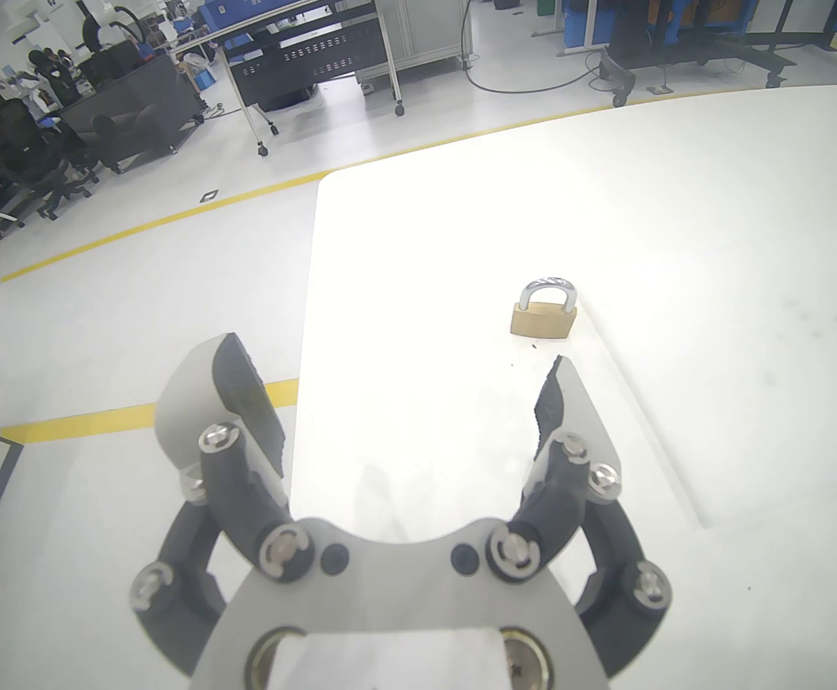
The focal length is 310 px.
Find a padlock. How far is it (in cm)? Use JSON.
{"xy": [544, 317], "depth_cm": 23.7}
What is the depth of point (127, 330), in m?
1.500
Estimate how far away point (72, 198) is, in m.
2.792
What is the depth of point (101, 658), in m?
0.774
